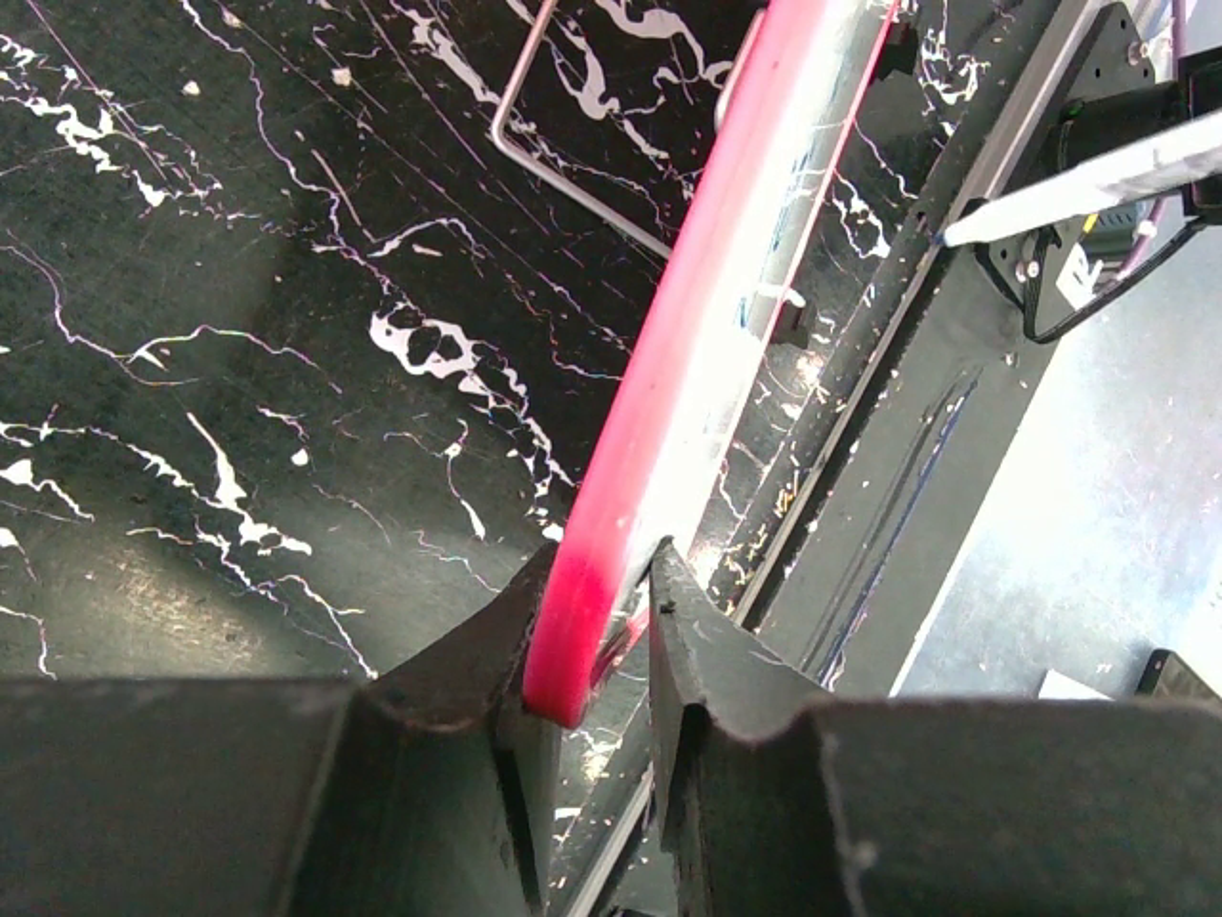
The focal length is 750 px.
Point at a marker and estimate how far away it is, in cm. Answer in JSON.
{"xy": [1177, 157], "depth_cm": 14.5}
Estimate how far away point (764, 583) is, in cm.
40.0
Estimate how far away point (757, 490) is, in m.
0.382
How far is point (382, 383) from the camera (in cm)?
28.2
